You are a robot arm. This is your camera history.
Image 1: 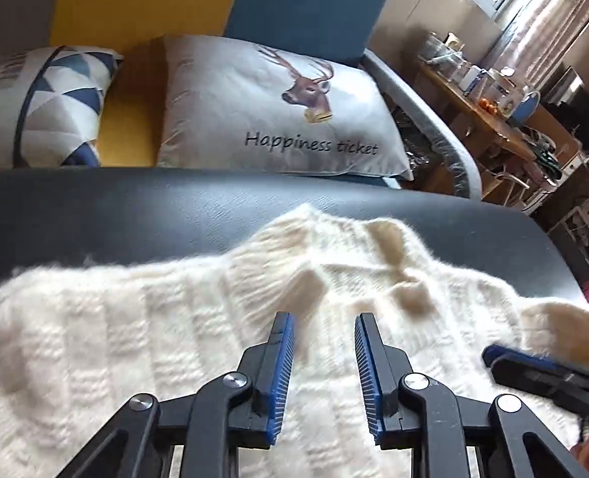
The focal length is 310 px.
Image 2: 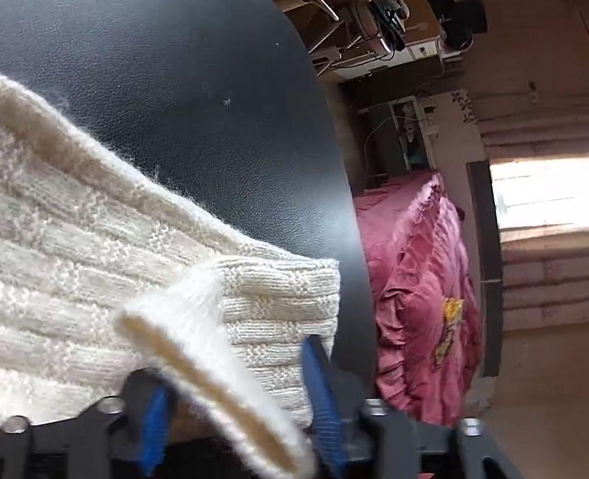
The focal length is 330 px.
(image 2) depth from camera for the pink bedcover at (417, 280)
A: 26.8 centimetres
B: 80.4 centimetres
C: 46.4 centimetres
B
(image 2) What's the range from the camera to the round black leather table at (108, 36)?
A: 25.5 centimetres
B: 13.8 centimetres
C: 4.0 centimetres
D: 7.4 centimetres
B
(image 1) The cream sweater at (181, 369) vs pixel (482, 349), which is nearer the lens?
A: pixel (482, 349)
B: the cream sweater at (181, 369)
B
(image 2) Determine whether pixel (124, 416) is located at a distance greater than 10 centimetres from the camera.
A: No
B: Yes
A
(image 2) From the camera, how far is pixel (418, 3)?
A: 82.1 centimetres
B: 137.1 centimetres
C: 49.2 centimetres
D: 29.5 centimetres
B
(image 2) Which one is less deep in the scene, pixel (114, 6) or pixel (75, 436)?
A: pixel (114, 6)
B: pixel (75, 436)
B
